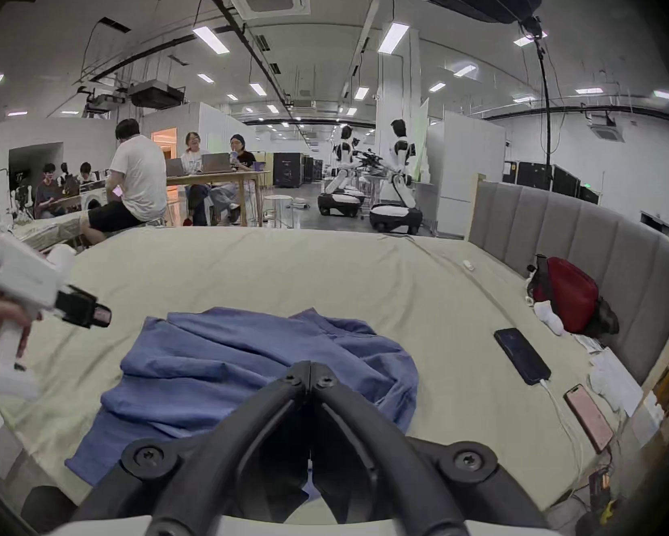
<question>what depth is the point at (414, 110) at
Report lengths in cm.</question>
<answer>Approximately 476 cm</answer>
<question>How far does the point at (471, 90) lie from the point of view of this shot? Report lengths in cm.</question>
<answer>Approximately 534 cm</answer>
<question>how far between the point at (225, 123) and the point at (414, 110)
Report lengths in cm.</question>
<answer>Approximately 619 cm</answer>
